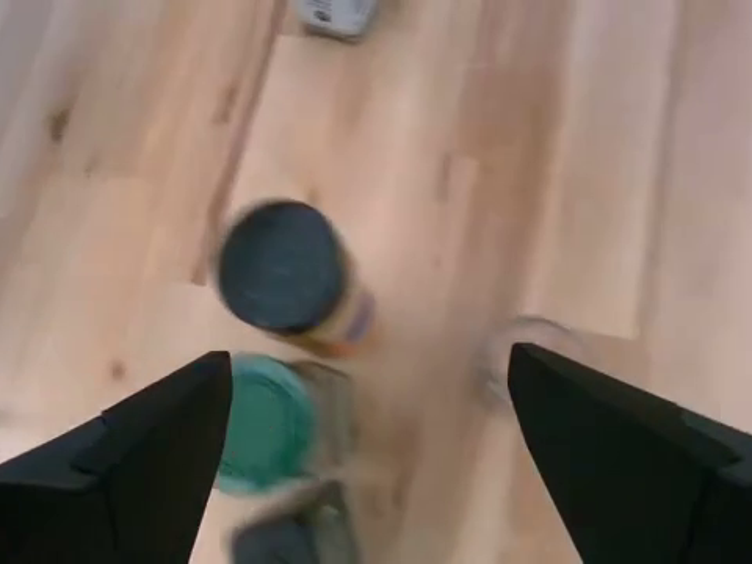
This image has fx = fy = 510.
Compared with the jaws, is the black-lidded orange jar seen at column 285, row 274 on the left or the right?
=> left
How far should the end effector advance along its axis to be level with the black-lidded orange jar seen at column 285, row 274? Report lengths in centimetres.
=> 6.2
